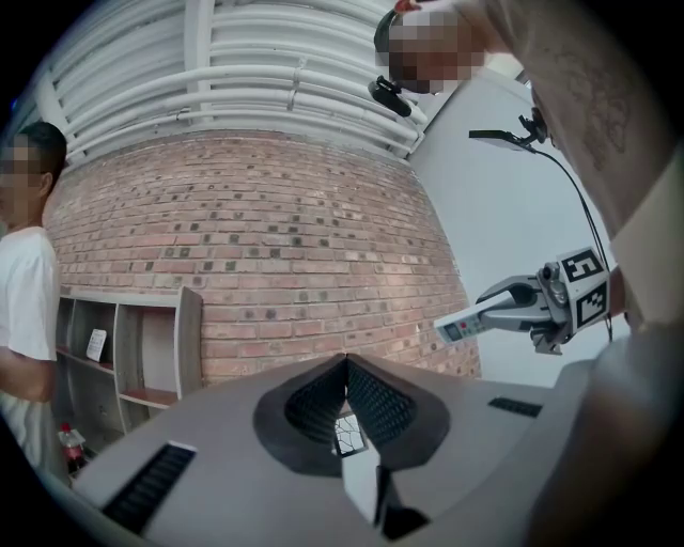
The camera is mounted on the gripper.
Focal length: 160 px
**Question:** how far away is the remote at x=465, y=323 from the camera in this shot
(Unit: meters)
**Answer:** 0.222 meters

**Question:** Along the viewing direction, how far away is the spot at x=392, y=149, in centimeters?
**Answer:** 134.5 centimeters

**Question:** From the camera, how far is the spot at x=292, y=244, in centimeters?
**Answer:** 64.9 centimeters

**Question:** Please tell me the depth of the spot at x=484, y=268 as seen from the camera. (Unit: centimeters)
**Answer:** 84.3 centimeters

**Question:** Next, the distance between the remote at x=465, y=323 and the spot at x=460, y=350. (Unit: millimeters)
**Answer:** 803 millimeters

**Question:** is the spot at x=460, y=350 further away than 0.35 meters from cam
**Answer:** yep

